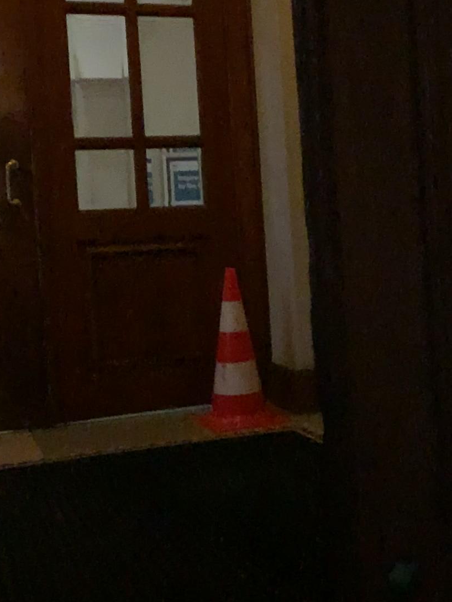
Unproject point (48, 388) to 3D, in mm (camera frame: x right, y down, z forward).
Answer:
(-888, 434, 4418)

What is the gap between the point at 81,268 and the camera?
4.46 metres

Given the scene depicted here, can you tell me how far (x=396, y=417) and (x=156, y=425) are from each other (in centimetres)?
307

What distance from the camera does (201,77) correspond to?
4.67m

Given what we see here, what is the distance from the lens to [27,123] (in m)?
4.32

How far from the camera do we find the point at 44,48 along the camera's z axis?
429cm

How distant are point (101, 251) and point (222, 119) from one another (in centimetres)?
95

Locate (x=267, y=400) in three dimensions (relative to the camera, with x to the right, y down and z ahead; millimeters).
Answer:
(219, 519, 4676)

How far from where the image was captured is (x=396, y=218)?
134cm

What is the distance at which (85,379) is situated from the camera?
4481 millimetres

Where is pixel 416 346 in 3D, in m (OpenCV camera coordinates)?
(0.29, 0.07, 1.36)

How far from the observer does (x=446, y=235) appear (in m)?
1.36

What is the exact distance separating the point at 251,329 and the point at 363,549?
3.47 m

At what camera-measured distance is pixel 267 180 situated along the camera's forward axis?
4578 mm

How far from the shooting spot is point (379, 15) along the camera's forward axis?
1.31m
